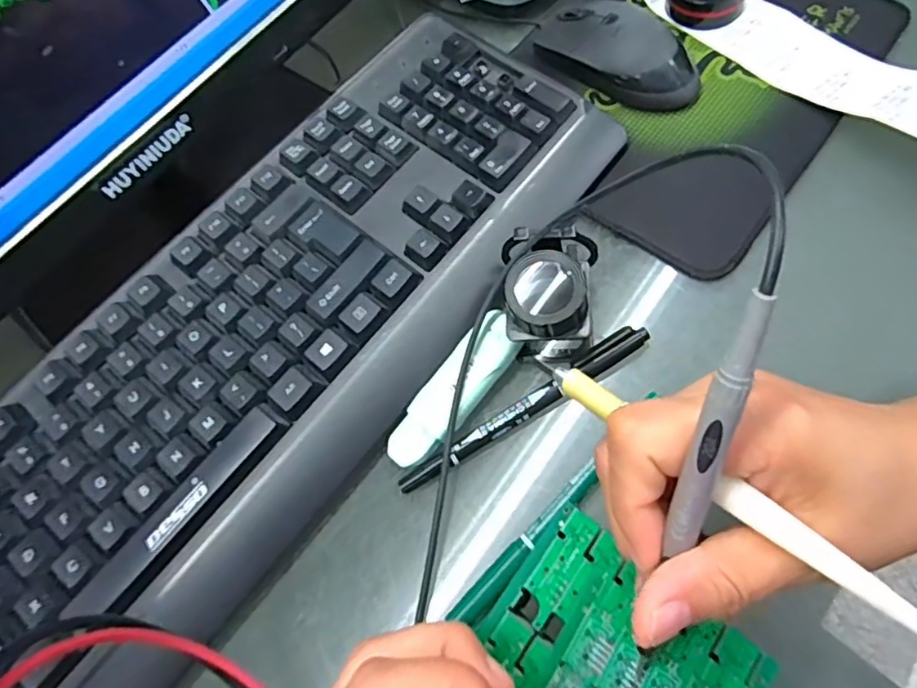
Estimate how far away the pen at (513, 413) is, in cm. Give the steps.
Opposite edges: (398, 486), (646, 329)
Actual size parallel to the image plane ≈ 14.5 cm
Size in pixels = √((646 − 398)² + (486 − 329)²) = 294 px
Focal length ≈ 600 px
Depth = focal length × actual size ÷ size in pixels = 600 × 14.5 ÷ 294 = 29.6 cm
